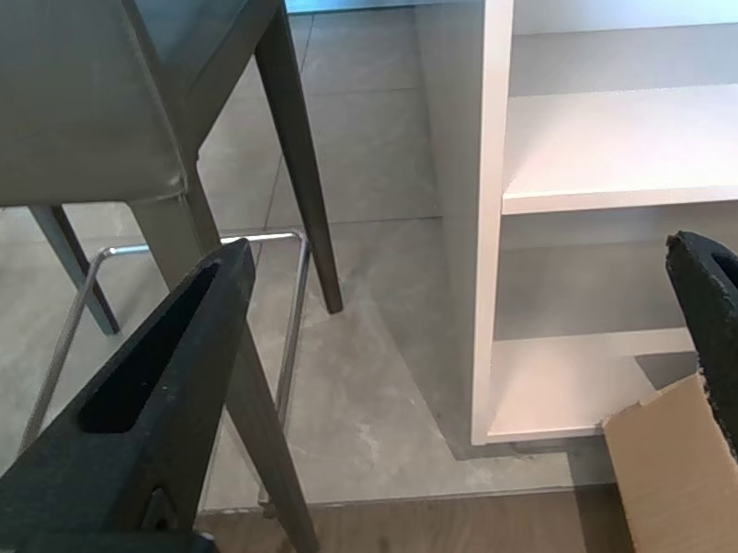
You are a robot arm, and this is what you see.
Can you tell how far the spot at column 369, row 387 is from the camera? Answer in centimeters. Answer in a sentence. From the lens, the spot at column 369, row 387 is about 89.1 centimeters away.
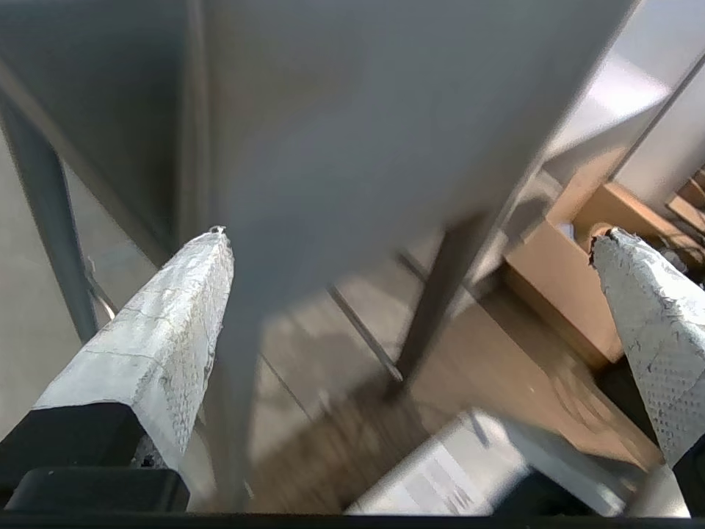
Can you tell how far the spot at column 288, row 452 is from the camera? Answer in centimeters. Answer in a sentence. From the lens, the spot at column 288, row 452 is about 80.7 centimeters away.
